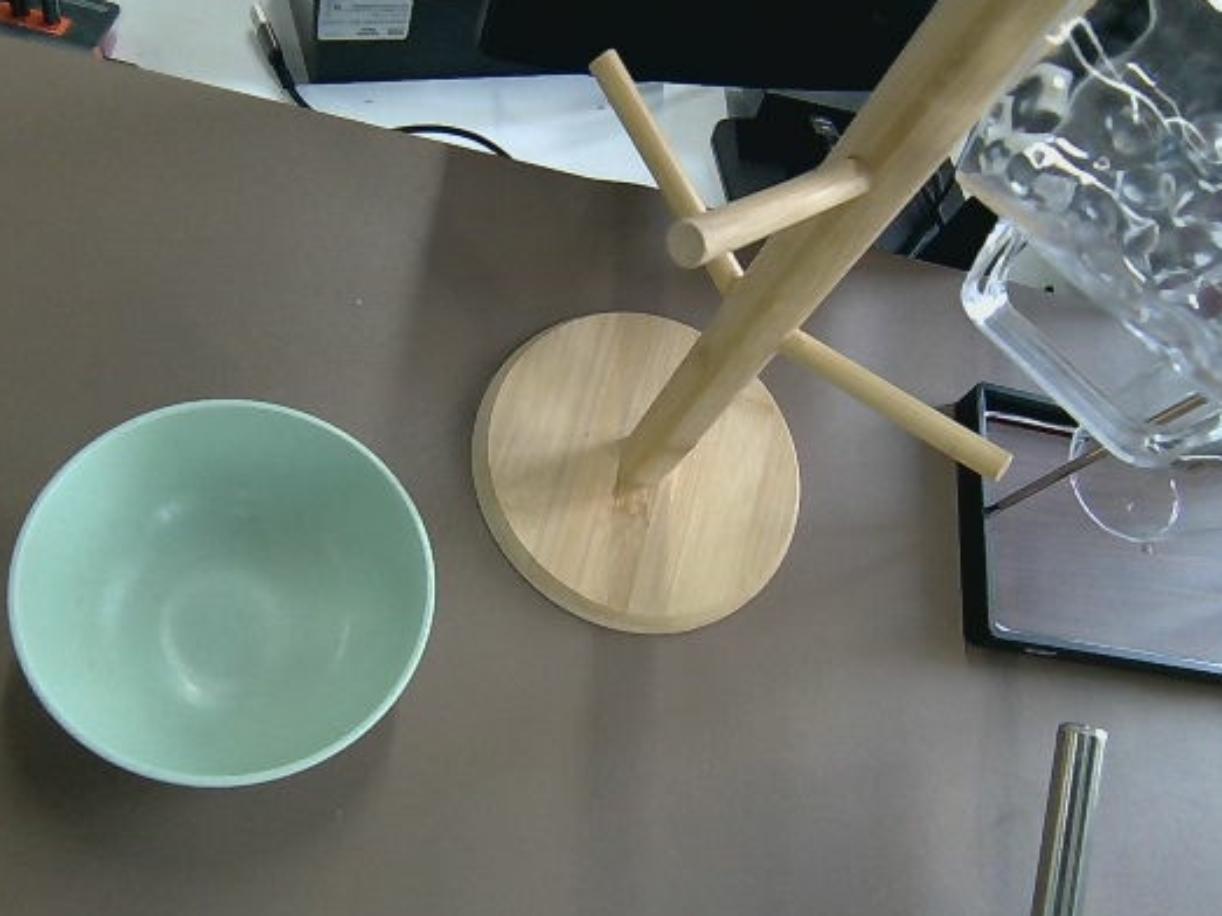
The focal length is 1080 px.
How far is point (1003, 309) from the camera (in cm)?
27.4
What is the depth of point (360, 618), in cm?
39.6
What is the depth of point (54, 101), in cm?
46.1
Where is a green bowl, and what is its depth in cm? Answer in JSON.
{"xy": [225, 578], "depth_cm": 40.2}
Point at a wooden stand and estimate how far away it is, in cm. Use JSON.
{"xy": [636, 473], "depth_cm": 45.5}
